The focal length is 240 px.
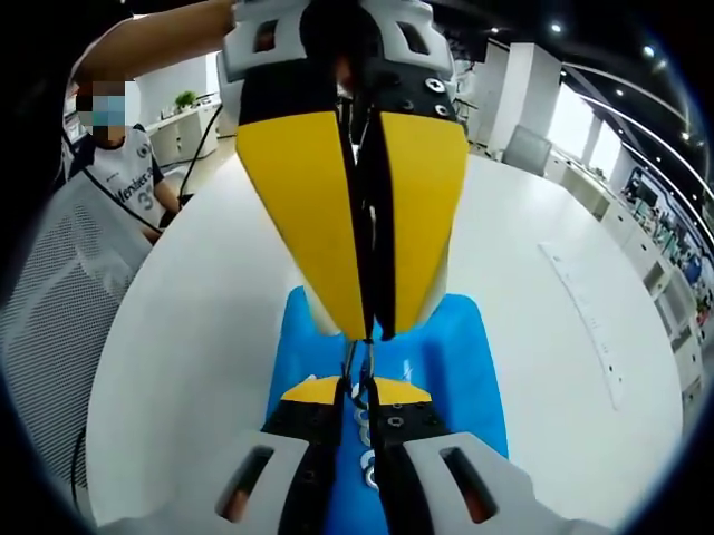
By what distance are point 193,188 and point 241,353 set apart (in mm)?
2355

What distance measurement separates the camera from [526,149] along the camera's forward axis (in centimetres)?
165.0

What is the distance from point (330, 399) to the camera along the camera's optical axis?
0.267ft

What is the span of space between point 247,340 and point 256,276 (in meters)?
0.068

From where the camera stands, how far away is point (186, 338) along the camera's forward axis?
0.155m

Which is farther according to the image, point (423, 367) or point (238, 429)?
point (423, 367)

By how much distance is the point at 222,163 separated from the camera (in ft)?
7.126

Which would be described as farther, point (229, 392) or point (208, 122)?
point (208, 122)

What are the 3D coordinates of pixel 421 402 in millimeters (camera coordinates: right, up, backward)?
(24, -50, -78)

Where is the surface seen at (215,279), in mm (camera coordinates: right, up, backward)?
(-142, -7, -202)

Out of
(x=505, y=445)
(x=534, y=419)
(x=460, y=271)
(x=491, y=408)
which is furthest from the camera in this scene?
(x=460, y=271)

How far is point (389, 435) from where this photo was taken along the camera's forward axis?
0.061 meters

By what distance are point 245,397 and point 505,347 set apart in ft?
0.721

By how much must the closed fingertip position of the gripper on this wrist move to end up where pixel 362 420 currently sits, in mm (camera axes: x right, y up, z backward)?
(-2, -33, -4)

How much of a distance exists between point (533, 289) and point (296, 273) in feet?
0.914

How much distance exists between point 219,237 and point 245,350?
15.4cm

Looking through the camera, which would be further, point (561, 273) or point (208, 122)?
point (208, 122)

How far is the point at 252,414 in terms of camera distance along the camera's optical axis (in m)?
0.127

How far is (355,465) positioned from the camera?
0.110 meters

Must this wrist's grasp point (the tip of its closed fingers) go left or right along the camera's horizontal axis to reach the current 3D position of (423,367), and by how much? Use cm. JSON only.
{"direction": "right", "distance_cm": 4.4}

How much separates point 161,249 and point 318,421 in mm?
295

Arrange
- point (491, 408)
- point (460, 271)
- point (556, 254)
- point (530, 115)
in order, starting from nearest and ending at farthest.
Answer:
point (491, 408) < point (460, 271) < point (556, 254) < point (530, 115)

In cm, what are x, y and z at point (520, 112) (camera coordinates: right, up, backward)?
(251.7, 251.3, -239.1)

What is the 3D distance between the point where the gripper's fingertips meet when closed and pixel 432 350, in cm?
6.8

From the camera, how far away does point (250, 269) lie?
0.216m

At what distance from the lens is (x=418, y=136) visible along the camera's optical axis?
0.141ft

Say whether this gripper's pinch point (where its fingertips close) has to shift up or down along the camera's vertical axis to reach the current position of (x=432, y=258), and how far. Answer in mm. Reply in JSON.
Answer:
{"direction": "up", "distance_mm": 65}
